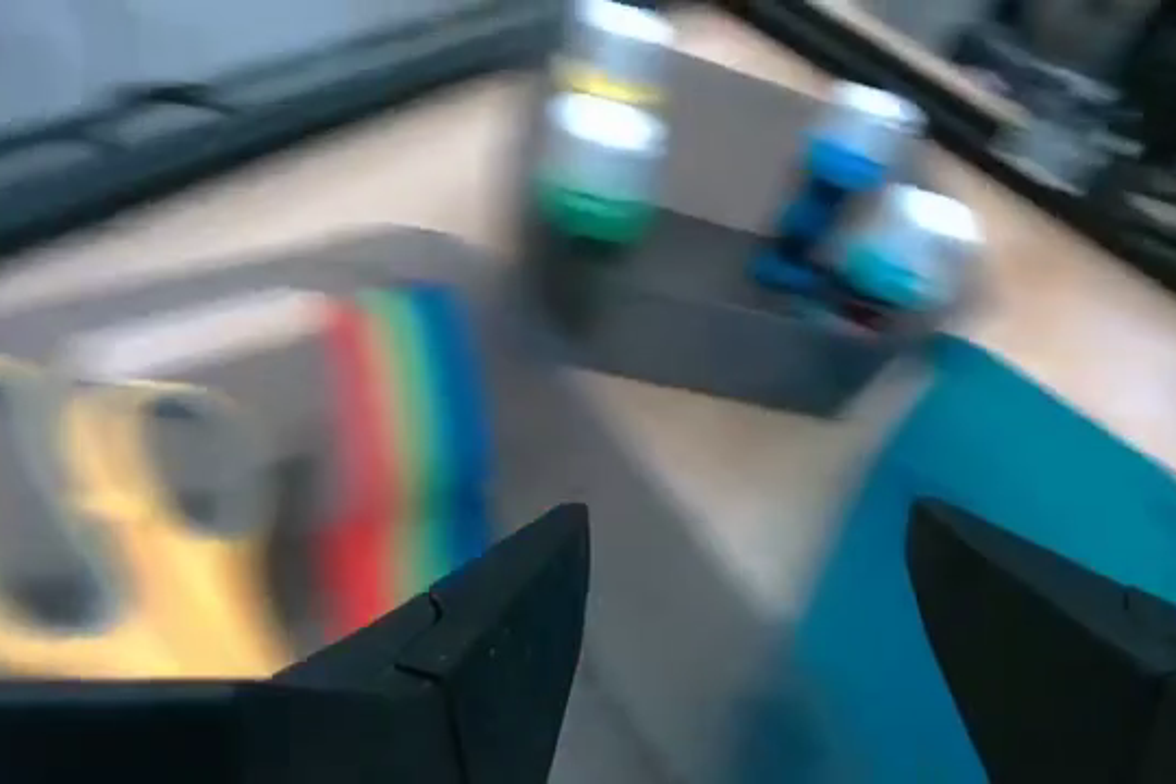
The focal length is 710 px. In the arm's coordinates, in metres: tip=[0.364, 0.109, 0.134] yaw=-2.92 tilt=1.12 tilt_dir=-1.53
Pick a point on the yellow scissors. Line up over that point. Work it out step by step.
Yellow scissors: pixel (177, 556)
Going straight down, the gripper lands at: (554, 762)
Gap right in the picture ≈ -0.100 m
Gap up in the picture ≈ 0.019 m
Picture right, in the arm's axes = (cos(yaw), sin(yaw)) = (cos(-2.92), sin(-2.92)) = (-0.976, -0.220)
Picture up, in the arm's axes = (-sin(yaw), cos(yaw)) = (0.220, -0.976)
Move = gap right * picture right + gap up * picture up = -0.100 * (-0.976, -0.220) + 0.019 * (0.220, -0.976) = (0.102, 0.003) m
Target = tip + move = (0.364, 0.109) + (0.102, 0.003) = (0.466, 0.112) m
Length of the move = sqrt(0.102^2 + 0.003^2) = 0.102 m
Lined up already (within 0.02 m)? 0.102 >= 0.02, so no
